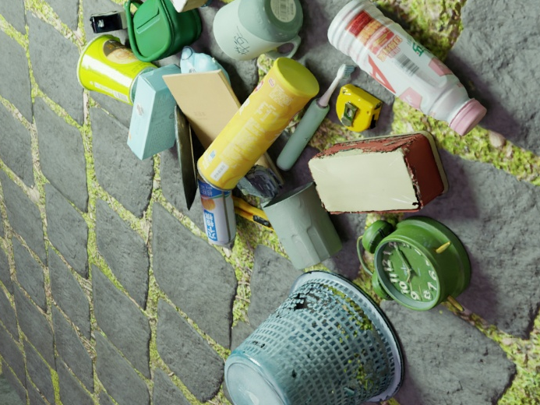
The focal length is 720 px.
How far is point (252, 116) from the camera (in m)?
0.975
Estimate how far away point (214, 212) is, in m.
1.169
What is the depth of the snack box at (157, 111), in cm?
125.3
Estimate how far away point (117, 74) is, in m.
1.222
